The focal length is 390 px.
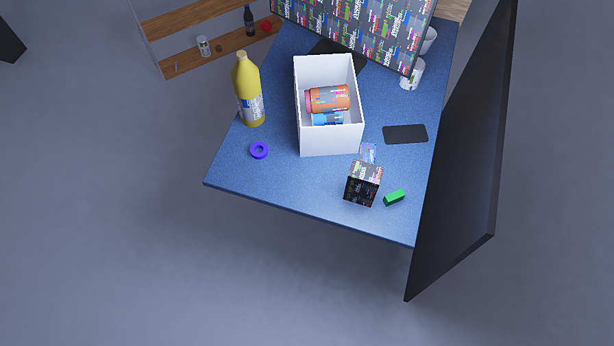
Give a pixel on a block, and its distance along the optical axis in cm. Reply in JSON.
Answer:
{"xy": [393, 197], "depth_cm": 123.0}

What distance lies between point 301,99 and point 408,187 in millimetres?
507

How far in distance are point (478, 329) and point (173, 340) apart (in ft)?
4.26

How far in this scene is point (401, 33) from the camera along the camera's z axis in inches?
49.50

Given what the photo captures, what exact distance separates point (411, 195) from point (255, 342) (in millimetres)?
922

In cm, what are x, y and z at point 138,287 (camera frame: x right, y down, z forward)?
(-75.4, 50.9, 174.0)

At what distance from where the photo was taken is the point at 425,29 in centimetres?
119.5

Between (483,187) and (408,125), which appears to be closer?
(483,187)

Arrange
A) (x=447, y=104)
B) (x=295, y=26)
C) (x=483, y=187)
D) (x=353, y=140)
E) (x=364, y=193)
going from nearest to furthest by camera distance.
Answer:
(x=483, y=187)
(x=364, y=193)
(x=353, y=140)
(x=295, y=26)
(x=447, y=104)

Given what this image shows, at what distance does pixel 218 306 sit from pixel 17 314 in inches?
33.83

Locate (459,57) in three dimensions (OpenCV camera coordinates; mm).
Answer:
(950, -720, 2430)

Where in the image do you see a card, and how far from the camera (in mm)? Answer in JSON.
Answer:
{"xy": [368, 152], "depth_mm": 1350}

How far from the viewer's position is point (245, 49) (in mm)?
2437

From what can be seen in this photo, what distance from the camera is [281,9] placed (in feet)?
4.90

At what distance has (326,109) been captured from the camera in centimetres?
125.6

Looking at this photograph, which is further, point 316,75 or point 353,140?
point 316,75

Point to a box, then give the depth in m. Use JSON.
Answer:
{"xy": [362, 182], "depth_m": 1.130}

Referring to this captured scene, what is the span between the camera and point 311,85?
146.3 centimetres

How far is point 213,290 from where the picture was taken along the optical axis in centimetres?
173.7

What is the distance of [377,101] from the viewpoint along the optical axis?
145.8 cm
